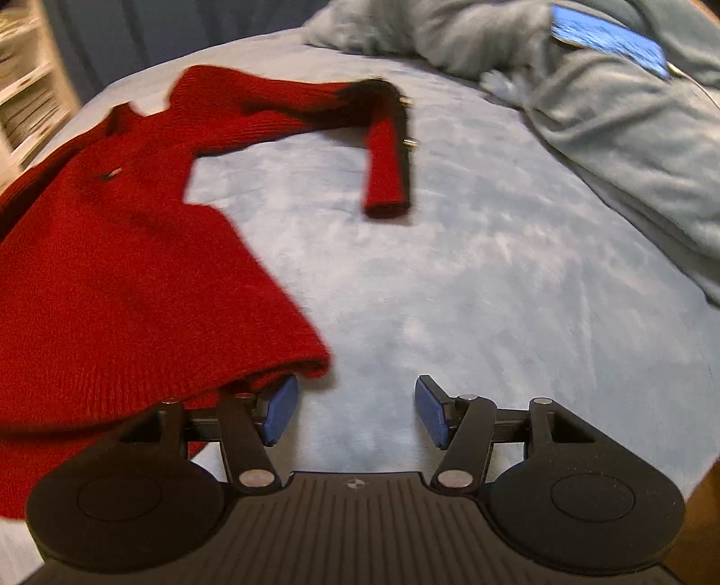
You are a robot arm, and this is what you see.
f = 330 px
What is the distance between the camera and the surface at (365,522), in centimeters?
4.7

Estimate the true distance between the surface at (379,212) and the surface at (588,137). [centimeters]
24.2

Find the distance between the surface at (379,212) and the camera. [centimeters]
25.6

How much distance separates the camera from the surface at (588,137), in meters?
0.254

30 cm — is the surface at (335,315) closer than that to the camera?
yes

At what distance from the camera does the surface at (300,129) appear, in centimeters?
34.6

